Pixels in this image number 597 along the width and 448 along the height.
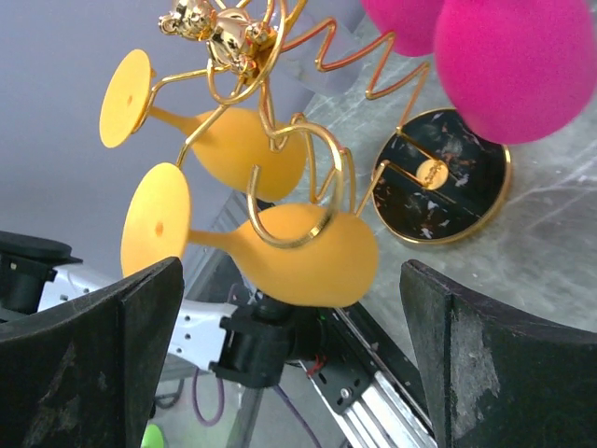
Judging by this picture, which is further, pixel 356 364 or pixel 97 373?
pixel 356 364

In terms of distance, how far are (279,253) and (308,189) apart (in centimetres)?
30.9

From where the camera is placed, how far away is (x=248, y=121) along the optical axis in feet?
1.04

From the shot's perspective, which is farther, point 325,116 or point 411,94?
point 325,116

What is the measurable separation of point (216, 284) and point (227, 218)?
12.0 centimetres

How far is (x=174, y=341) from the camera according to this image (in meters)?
0.38

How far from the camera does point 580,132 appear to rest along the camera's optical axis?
33.9 cm

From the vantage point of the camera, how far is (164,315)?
126mm

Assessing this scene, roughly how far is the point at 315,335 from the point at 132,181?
346 mm

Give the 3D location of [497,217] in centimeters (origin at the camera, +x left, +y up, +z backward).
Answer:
(-19.6, 0.4, -37.2)

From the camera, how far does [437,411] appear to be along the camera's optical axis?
10.9 cm

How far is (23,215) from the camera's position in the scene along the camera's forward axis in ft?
1.60

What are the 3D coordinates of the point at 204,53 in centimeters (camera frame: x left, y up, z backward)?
(13.4, 22.3, -48.5)

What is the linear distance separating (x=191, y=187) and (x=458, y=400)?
0.57 metres

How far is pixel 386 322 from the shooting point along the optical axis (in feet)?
1.41

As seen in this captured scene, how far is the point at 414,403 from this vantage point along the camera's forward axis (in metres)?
0.40

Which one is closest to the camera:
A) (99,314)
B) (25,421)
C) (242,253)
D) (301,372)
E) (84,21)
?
(25,421)
